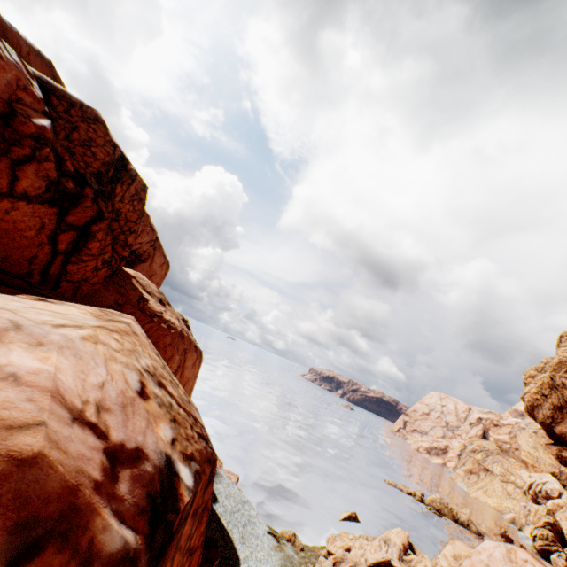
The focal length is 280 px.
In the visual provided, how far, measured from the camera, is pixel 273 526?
29375mm

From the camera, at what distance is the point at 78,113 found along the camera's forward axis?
39.3ft

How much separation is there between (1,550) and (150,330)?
15.4 meters

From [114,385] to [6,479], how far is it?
2.50 m

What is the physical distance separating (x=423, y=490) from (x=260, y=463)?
46.2 metres

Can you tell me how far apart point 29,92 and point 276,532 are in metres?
37.6

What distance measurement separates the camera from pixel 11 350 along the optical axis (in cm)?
389

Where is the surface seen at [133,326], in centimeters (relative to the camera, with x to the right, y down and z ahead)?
(-406, 116, 766)

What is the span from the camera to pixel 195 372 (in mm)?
27406

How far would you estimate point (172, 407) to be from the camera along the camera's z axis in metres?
6.18

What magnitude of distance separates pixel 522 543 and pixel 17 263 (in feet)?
300

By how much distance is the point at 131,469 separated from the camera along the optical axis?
3.96 metres

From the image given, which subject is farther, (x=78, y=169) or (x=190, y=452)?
(x=78, y=169)

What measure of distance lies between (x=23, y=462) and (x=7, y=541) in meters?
0.58

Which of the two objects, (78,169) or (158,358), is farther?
(78,169)

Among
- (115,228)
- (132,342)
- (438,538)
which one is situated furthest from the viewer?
(438,538)

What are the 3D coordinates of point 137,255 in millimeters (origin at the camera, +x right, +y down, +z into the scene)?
(-15350, -2939, 29859)

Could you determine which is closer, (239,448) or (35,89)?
(35,89)

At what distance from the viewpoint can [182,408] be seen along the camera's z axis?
21.6 feet

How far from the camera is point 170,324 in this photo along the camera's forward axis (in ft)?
60.2

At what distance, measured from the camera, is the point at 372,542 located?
1011 inches

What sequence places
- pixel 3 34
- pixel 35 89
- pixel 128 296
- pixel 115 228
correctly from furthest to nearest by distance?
1. pixel 3 34
2. pixel 128 296
3. pixel 115 228
4. pixel 35 89

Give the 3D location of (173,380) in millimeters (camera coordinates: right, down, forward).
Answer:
(-3087, 2715, 7934)
